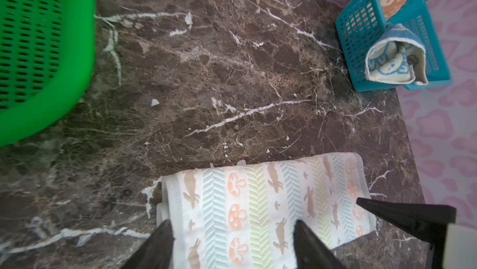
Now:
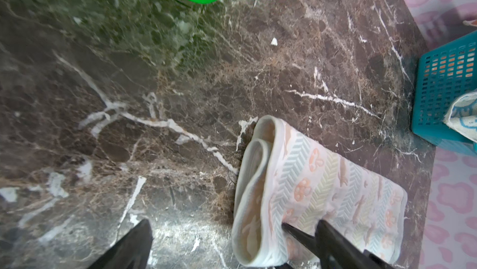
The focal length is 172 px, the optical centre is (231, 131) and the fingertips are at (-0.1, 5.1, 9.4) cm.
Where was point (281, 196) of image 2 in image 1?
[212, 237]
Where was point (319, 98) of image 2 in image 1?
[228, 121]
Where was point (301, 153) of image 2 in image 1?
[216, 187]
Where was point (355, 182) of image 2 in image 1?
[293, 179]
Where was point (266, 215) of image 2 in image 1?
out of view
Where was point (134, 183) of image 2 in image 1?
out of view
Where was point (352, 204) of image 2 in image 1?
[300, 201]
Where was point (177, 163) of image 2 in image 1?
[85, 263]
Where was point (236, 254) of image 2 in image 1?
out of view
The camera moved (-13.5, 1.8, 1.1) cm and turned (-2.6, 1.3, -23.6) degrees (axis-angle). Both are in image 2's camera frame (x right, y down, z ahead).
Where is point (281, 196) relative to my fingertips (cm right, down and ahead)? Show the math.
Same point in image 1: (212, 237)
Lens distortion: small
Corrected for the turn = (212, 237) rotated by (2.6, -1.3, 23.6) degrees = (170, 211)
Parallax in x = 170 - 281 = -111 px
Pixels from centre = 170 - 231 = -61 px
Depth = (focal length * move right - pixels from centre * move ahead) / parallax = (172 * (-13.5) - (-61) * 1.1) / (-111) = (-2322 - (-67.1)) / (-111) = -2254.9 / (-111) = 20.3 cm
Right of the camera: about 6.0 cm
Down from the camera: about 7.2 cm
Offset = (right, down, depth) - fingertips = (6.0, 7.2, 20.3) - (-0.1, 5.1, 9.4) = (6.1, 2.1, 10.9) cm
Between the fingers? no
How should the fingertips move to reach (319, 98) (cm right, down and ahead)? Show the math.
Same point in image 1: (228, 121)
Lens distortion: small
Corrected for the turn = (228, 121) rotated by (2.6, -1.3, 23.6) degrees = (230, 112)
Parallax in x = 230 - 319 = -89 px
Pixels from centre = 230 - 231 = -1 px
Depth = (focal length * move right - pixels from centre * move ahead) / parallax = (172 * (-13.5) - (-1) * 1.1) / (-89) = (-2322 - (-1.1)) / (-89) = -2320.9 / (-89) = 26.1 cm
Right of the camera: about 13.4 cm
Down from the camera: about -4.7 cm
Offset = (right, down, depth) - fingertips = (13.4, -4.7, 26.1) - (-0.1, 5.1, 9.4) = (13.5, -9.8, 16.7) cm
Between the fingers? no
